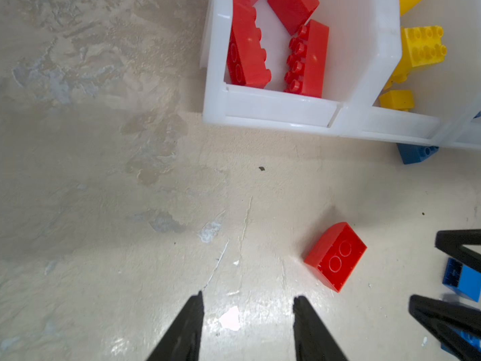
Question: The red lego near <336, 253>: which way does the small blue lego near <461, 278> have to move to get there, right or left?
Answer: left

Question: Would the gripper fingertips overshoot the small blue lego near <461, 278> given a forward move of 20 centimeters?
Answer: yes

